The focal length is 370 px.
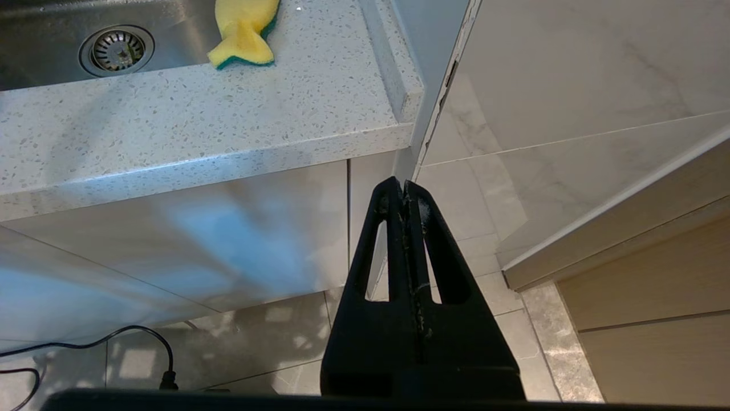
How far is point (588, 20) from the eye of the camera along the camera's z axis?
0.21 metres

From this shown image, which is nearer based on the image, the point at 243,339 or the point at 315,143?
the point at 315,143

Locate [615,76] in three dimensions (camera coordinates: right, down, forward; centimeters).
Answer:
(18.4, -9.7, 26.9)

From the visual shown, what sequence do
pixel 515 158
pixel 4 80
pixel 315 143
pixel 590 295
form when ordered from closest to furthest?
pixel 315 143, pixel 515 158, pixel 4 80, pixel 590 295

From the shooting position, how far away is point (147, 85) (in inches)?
12.22

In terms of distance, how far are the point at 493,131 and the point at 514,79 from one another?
0.06 meters

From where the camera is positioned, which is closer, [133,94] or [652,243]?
[133,94]

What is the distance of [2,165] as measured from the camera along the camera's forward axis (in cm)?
27.7

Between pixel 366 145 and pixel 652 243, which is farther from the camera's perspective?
pixel 652 243

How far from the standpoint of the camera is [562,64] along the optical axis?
0.799 feet

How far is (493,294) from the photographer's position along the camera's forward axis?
1009 mm

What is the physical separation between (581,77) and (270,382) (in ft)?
3.06

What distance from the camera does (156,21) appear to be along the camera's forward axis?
2.102ft

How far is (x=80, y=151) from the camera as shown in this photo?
0.932 feet

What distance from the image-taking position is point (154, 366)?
3.021 feet

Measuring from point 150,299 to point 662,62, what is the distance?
82.2 centimetres

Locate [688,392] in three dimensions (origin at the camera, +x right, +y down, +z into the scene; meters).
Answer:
(0.630, 0.362, 0.715)

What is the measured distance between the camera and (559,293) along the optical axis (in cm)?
98.1

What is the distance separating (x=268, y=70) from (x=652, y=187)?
1.763ft

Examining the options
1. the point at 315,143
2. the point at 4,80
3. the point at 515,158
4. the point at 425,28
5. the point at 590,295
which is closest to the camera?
the point at 425,28

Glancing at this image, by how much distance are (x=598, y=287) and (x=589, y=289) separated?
3.2 centimetres

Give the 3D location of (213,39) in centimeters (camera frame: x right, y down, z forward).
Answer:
(-26.3, -28.8, 62.4)

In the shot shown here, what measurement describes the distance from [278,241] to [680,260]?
2.261 ft
